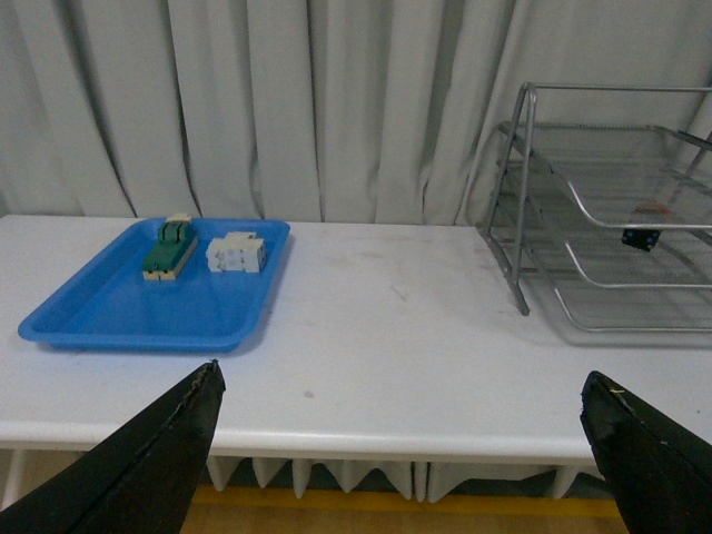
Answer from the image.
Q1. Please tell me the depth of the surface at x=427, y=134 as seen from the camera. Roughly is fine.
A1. 71 centimeters

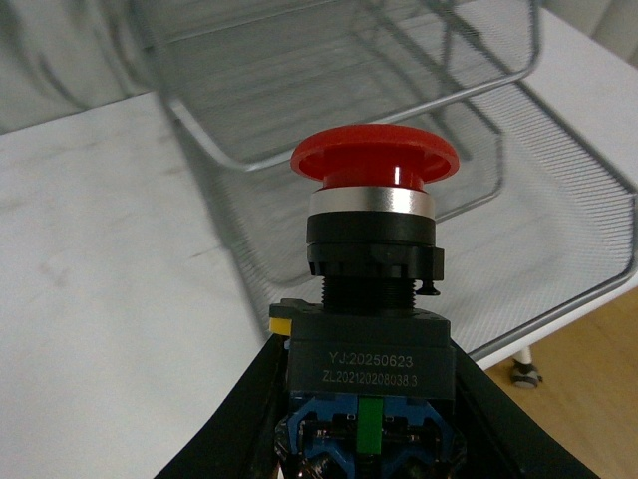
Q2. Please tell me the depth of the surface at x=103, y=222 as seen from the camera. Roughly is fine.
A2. 41 centimeters

